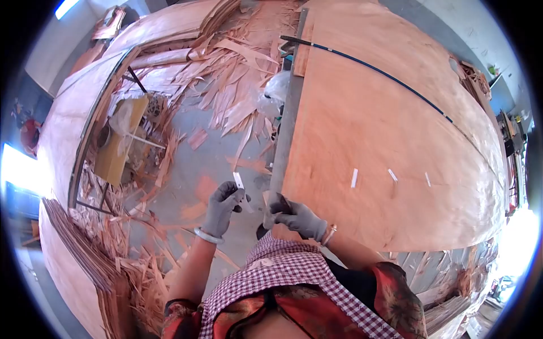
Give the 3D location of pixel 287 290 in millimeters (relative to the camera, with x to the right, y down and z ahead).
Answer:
(22, 176, 214)

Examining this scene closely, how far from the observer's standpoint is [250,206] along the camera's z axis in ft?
4.168

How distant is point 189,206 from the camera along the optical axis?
1.273 metres

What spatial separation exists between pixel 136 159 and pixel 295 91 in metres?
1.119

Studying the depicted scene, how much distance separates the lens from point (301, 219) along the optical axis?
1.242 ft

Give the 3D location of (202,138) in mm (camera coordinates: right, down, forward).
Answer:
(-608, -276, 1395)

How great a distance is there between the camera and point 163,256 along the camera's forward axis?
1160 millimetres

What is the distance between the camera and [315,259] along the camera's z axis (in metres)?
0.280

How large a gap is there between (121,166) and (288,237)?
1.053 m

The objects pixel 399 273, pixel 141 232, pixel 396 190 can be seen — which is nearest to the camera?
pixel 399 273

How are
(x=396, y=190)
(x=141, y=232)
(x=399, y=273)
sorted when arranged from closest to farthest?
(x=399, y=273) < (x=396, y=190) < (x=141, y=232)

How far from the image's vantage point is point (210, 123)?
4.717ft

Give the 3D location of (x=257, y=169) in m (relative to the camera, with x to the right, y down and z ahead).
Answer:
(-0.124, -0.009, 1.331)

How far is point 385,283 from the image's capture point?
174mm

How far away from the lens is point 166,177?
52.61 inches

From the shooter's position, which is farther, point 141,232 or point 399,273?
point 141,232

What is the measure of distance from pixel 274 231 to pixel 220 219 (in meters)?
0.204

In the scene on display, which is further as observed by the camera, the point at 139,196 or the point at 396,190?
the point at 139,196

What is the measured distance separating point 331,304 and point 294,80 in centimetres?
67.2

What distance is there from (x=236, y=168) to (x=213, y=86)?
886 mm

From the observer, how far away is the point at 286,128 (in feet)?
1.806

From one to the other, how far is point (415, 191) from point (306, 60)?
27.15 inches
